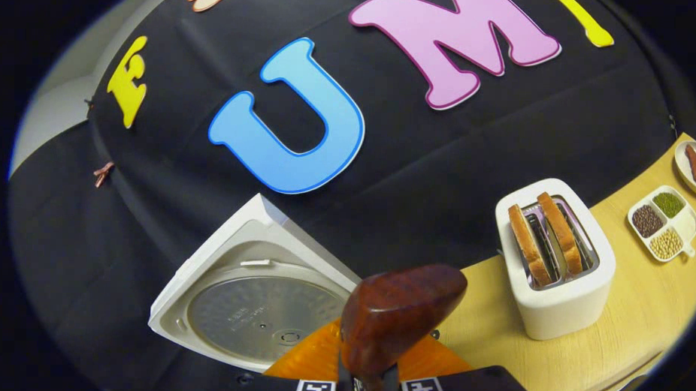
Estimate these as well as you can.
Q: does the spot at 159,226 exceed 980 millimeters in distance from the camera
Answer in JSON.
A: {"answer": false}
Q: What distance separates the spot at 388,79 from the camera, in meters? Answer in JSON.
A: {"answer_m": 0.390}
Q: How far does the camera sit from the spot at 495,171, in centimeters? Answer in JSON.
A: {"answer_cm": 42.5}
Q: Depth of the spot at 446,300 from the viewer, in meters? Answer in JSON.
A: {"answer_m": 0.060}
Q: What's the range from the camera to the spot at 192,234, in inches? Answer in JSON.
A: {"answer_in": 22.2}
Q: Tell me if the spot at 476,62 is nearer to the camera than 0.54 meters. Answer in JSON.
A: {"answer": true}
